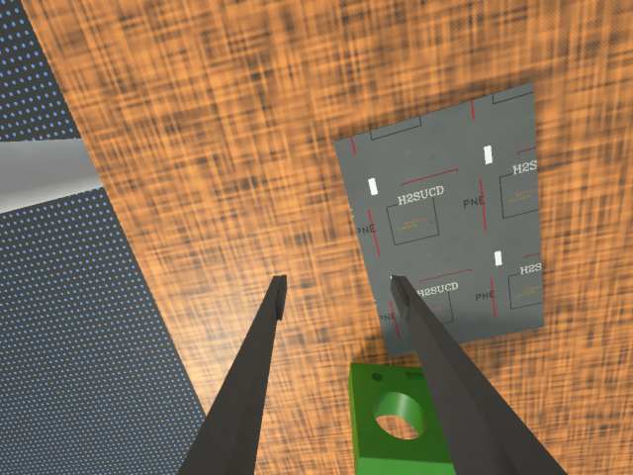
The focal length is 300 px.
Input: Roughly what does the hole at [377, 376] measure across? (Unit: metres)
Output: 0.01
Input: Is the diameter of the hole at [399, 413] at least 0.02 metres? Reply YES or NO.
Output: YES
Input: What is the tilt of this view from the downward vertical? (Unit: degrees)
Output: 20
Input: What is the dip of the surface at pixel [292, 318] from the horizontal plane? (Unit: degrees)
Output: 0
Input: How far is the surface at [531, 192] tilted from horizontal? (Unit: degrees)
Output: 0
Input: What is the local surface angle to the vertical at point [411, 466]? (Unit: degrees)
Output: 89
